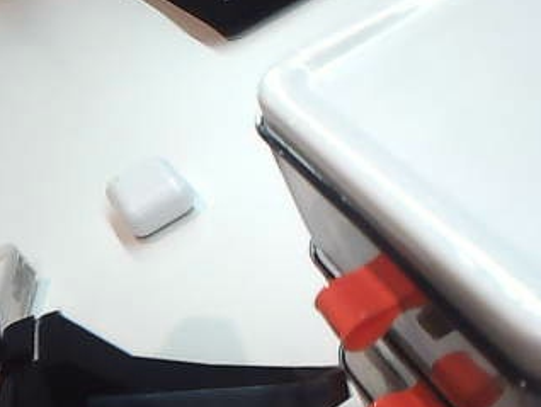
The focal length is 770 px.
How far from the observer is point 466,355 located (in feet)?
0.483

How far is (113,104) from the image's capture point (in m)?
0.587

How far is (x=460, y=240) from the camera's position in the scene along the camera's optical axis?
5.33 inches

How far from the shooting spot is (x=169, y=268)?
1.372 ft

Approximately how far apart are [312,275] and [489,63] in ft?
0.701

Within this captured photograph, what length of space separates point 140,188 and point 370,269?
29.5 cm

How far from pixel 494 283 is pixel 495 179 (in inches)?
1.02

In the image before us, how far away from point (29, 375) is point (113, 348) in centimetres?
2.2

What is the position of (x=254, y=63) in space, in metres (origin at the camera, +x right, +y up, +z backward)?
(-0.012, 0.101, -0.563)

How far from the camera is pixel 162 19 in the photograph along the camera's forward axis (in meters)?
0.683

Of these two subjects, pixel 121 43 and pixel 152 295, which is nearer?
pixel 152 295

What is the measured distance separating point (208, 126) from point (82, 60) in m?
0.209

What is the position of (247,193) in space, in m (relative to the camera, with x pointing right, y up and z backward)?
(-0.013, 0.006, -0.446)

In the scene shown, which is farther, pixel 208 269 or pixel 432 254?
pixel 208 269

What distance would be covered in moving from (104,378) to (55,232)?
29.1 centimetres

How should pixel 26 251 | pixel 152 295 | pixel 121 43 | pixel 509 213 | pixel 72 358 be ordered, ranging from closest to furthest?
pixel 509 213, pixel 72 358, pixel 152 295, pixel 26 251, pixel 121 43

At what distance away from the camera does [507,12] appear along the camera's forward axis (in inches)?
7.46

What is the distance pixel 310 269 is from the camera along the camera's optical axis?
0.379 meters

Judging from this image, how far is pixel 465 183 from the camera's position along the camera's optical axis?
0.481 ft

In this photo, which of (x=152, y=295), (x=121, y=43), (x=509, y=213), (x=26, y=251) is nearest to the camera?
(x=509, y=213)

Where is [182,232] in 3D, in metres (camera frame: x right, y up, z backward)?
(-0.049, -0.016, -0.438)

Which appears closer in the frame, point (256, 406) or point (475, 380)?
point (475, 380)

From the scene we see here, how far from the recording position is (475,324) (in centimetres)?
13.1
